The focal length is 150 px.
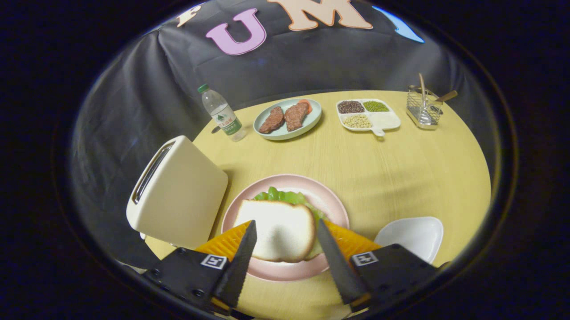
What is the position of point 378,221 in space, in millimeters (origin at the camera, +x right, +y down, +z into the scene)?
(140, 100, 181)

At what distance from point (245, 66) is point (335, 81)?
0.39 meters

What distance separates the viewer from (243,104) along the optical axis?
0.66 meters

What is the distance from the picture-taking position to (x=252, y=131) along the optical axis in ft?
1.46

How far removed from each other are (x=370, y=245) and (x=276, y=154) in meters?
0.29

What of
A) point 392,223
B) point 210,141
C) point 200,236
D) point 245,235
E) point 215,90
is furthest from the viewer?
point 215,90

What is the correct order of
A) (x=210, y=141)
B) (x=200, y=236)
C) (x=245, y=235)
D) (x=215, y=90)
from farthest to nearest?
(x=215, y=90)
(x=210, y=141)
(x=200, y=236)
(x=245, y=235)

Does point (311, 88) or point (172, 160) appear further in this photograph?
point (311, 88)

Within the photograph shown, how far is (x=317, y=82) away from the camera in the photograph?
0.51 metres

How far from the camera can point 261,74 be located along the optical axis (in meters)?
0.51

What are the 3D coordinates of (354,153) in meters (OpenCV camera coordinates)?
(0.136, -0.030, 0.279)

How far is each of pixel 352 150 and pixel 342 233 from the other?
22.4 cm

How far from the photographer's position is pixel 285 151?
34.1 centimetres

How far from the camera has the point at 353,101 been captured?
0.37 metres

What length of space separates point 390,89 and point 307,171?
565 millimetres

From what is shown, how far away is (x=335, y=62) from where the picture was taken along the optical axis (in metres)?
0.40

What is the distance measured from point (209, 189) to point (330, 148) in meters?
0.27

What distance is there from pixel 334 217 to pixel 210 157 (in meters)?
0.42

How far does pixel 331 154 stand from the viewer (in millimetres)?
295

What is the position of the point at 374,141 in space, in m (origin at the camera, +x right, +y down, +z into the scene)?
(0.190, -0.061, 0.280)

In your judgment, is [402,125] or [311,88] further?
[311,88]

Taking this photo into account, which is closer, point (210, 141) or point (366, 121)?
point (366, 121)

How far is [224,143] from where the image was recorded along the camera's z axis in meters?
0.46
